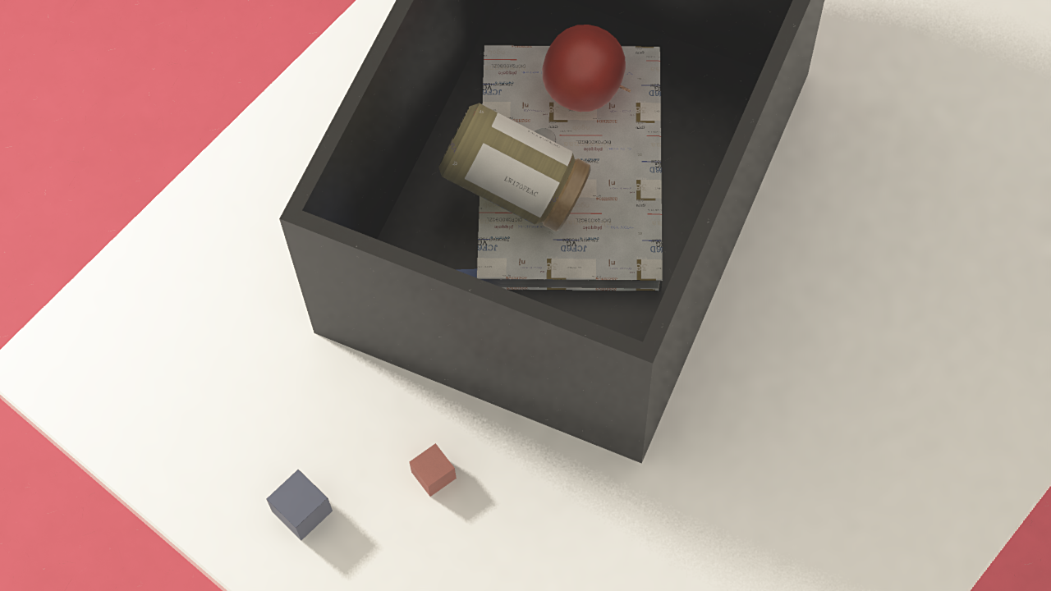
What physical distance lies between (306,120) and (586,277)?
0.301 metres

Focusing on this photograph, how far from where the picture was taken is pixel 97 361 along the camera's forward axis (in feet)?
5.388

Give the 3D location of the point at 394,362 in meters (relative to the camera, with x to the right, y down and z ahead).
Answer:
(-0.110, 0.056, 1.629)

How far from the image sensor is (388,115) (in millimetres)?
1576

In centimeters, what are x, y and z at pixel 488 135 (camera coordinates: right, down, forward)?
(-3.1, -13.1, 159.3)

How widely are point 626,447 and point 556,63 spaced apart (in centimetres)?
33.3

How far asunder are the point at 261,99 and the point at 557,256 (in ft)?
1.036

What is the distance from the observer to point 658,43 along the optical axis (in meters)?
1.755

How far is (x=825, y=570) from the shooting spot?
1.557m

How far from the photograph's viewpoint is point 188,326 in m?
1.654

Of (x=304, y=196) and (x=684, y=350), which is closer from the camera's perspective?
(x=304, y=196)

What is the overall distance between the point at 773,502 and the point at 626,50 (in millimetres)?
428

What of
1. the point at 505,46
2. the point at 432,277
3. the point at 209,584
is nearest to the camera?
the point at 432,277

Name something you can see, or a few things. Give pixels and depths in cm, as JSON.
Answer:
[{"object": "cube", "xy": [299, 505], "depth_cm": 155.0}, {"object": "block", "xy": [433, 469], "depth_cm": 156.9}]

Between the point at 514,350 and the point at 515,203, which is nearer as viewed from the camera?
the point at 514,350

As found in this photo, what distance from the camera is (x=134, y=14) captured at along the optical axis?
2.584m

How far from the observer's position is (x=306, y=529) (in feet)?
5.138

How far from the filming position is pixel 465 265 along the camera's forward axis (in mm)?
1669
